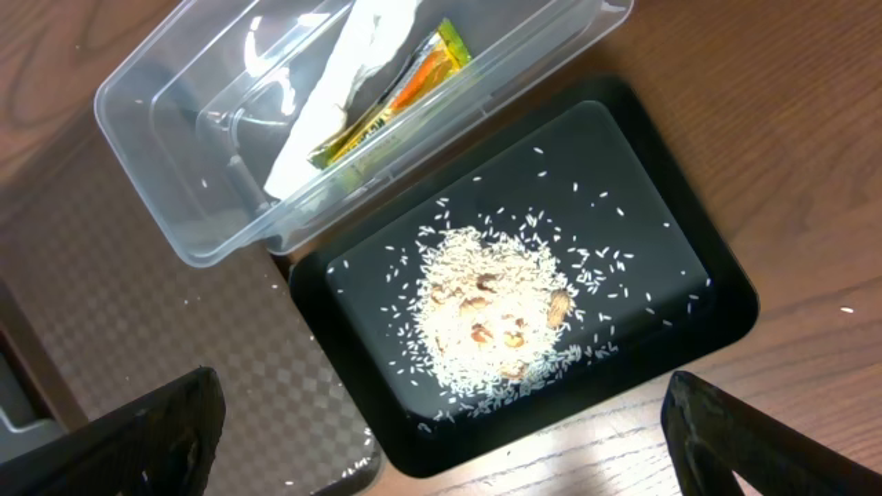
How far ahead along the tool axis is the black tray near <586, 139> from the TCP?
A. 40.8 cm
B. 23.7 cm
B

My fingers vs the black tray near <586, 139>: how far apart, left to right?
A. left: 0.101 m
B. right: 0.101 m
B

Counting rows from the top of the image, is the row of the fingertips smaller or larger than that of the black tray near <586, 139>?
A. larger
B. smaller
A

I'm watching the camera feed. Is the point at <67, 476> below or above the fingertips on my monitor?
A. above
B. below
B

